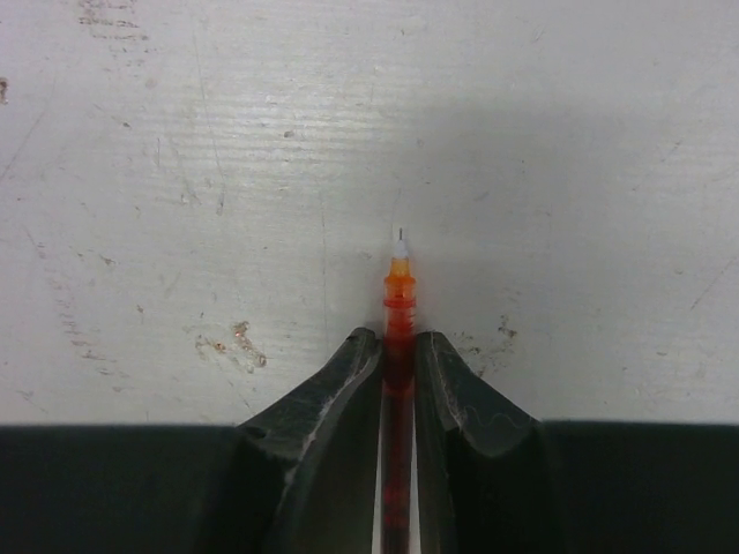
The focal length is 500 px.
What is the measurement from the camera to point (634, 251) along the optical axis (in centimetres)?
14.1

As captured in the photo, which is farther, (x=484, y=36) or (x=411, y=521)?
(x=411, y=521)

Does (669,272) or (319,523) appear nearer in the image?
(319,523)

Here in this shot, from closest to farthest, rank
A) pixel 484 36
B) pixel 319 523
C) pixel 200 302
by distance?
pixel 319 523
pixel 484 36
pixel 200 302

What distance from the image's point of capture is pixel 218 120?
14.1 centimetres

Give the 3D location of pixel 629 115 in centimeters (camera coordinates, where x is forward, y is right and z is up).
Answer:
(13.3, 7.2, 4.5)

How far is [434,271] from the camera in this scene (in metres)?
0.146

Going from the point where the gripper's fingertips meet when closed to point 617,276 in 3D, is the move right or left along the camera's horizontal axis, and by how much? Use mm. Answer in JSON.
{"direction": "right", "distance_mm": 65}

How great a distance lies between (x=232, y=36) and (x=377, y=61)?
39mm

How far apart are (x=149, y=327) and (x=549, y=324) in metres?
0.120

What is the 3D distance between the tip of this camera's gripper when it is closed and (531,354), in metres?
0.041

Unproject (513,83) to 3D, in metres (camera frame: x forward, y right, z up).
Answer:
(0.134, 0.039, 0.053)

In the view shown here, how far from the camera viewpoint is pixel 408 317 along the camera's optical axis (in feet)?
0.472

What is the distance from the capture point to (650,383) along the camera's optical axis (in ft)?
0.489

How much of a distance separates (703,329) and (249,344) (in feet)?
0.453

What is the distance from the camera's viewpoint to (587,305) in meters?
0.145

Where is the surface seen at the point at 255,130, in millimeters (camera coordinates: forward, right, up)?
(141, -31, 40)

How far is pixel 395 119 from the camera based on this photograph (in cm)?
13.8

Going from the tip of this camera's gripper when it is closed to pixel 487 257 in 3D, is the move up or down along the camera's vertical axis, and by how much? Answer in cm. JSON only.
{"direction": "up", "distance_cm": 2.4}

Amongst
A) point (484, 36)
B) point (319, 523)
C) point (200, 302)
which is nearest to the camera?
point (319, 523)

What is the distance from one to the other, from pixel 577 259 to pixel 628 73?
53 mm

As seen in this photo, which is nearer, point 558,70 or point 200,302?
point 558,70

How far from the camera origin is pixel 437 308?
14.8cm

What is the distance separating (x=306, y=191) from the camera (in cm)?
14.4

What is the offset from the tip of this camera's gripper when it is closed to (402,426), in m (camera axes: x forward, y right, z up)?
(0.001, 0.002, -0.027)

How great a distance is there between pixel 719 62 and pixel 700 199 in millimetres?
37

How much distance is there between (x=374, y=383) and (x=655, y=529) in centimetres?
9.2
